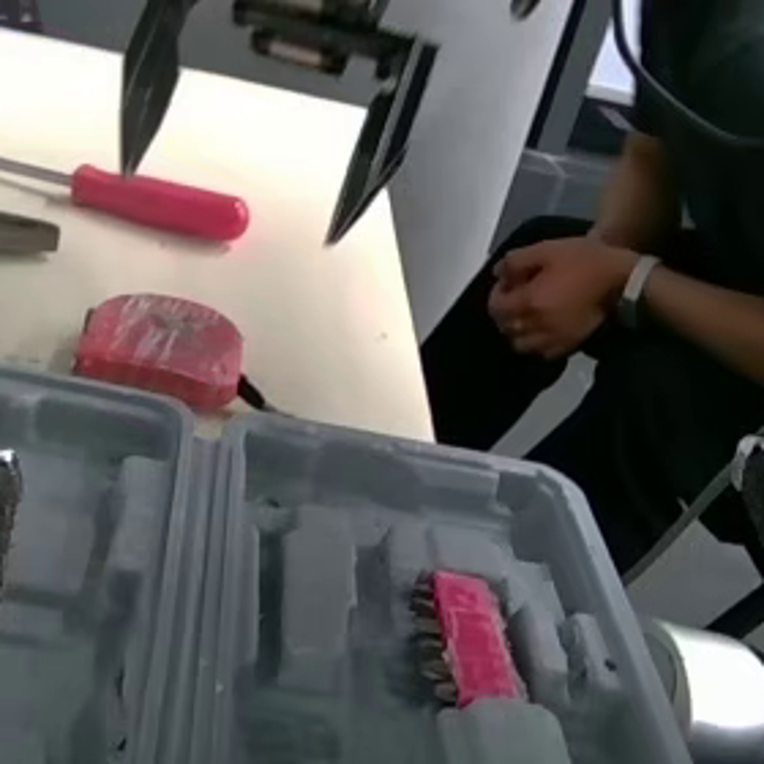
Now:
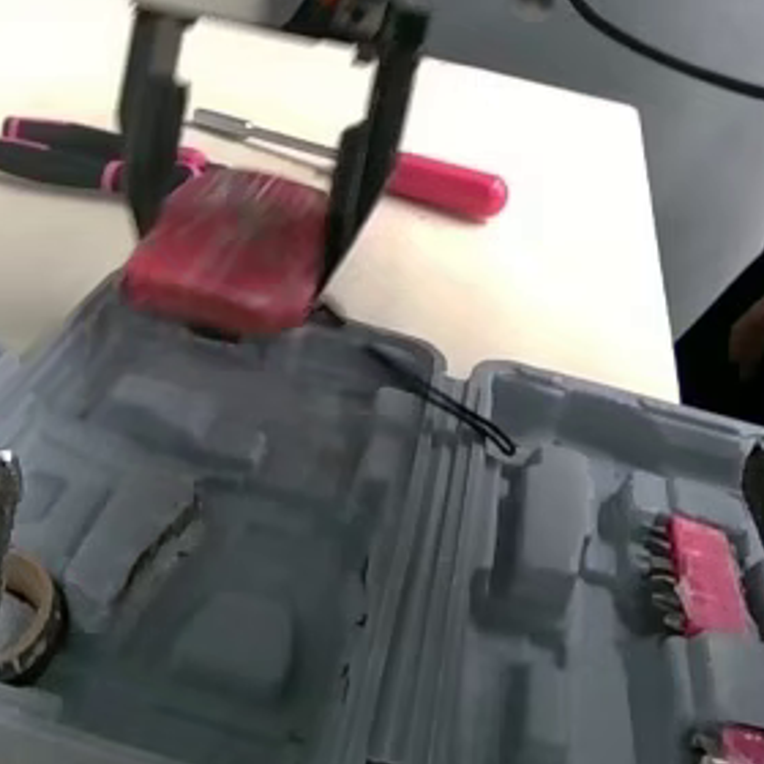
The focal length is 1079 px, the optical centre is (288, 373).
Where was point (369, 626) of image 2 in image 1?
[129, 753]
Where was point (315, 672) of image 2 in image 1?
out of view
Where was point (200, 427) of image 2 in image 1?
out of view
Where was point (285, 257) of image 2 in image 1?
moved
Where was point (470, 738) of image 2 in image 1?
out of view
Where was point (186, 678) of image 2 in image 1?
out of view
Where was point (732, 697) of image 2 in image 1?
out of view
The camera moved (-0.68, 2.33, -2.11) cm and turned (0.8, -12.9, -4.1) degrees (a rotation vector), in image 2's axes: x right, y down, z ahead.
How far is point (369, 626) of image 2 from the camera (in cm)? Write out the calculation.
In image 1: (129, 753)
Lens distortion: small
Corrected for the turn = (129, 753) rotated by (-0.8, 12.9, 4.1) degrees = (346, 762)
Parallax in y = 762 - 626 = 136 px
Pixels from centre = 762 - 373 = 389 px
Depth = (focal length · move down - pixels from centre · move ahead) / parallax = (1079 · 2.33 - 389 · (-2.11)) / 136 = (2514.07 - (-820.79)) / 136 = 3334.86 / 136 = 24.5 cm
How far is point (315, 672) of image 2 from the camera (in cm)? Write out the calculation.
In image 1: out of view, so can't triangulate
Depth ≈ 23.2 cm
